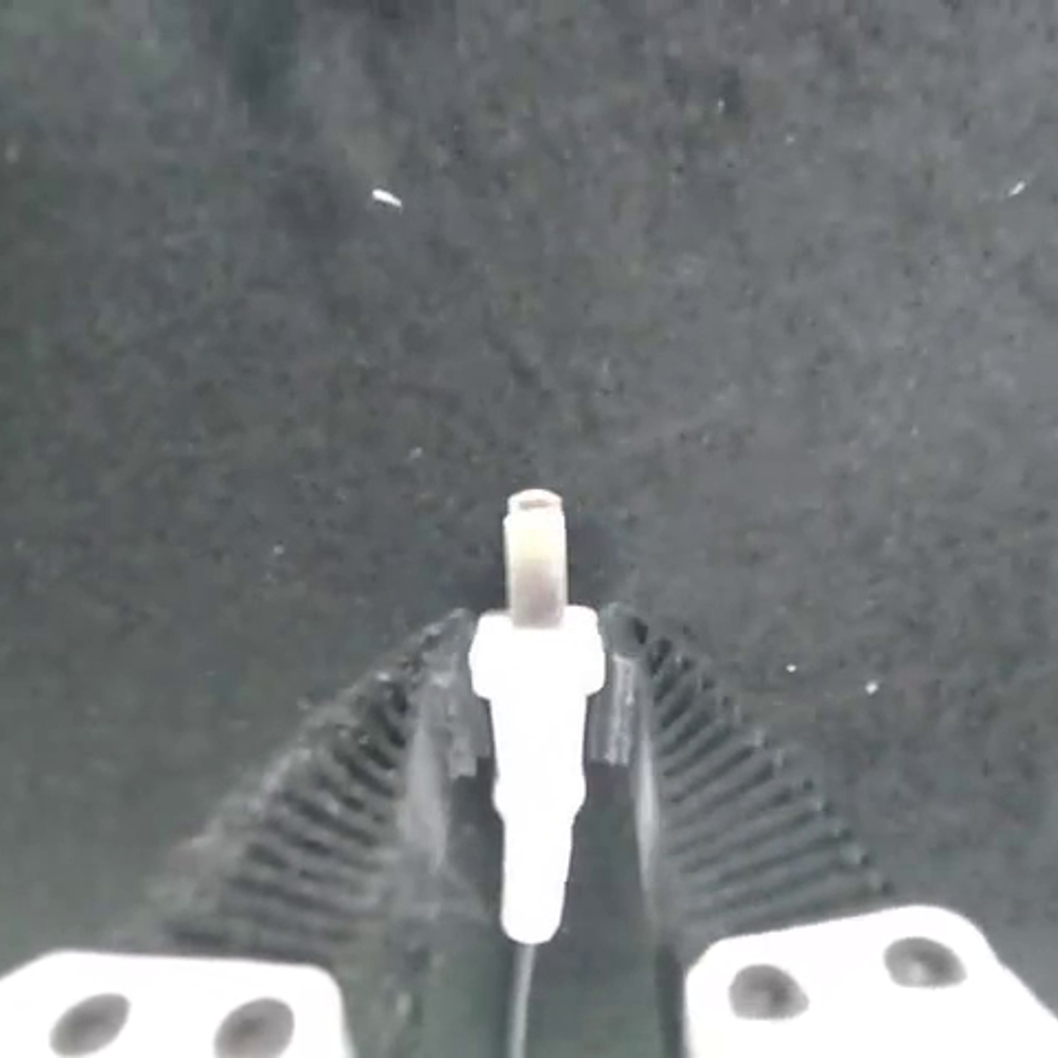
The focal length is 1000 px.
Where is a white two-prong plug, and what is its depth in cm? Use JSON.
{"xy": [532, 726], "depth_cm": 11.9}
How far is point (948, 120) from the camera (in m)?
0.123
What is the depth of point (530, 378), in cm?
12.3
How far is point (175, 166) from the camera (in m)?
0.114
